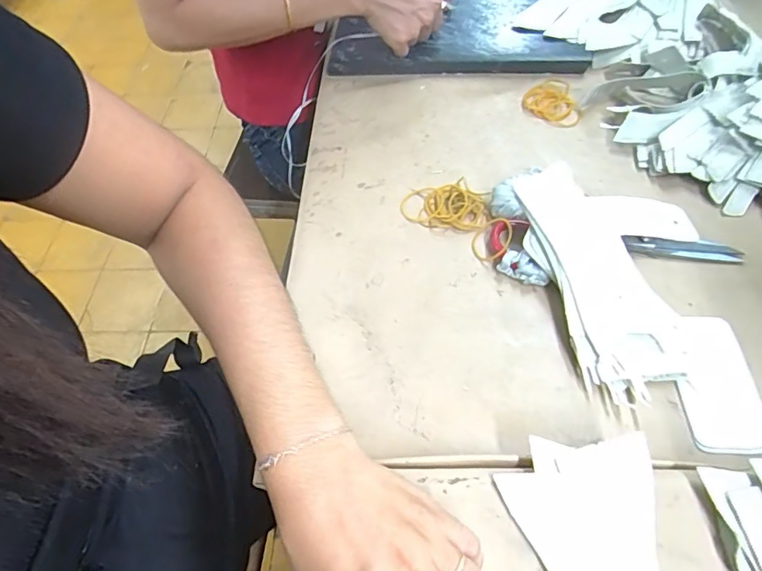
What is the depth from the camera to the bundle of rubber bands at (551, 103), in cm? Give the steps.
Edge pixels: (521, 105), (579, 105)
Physical span parallel to the image plane ≈ 6.6 cm
Span in the image = 579 - 521 = 58 px
Focal length ≈ 500 px
Depth = focal length × physical span / span in the image = 500 × 6.6 / 58 = 56.9 cm
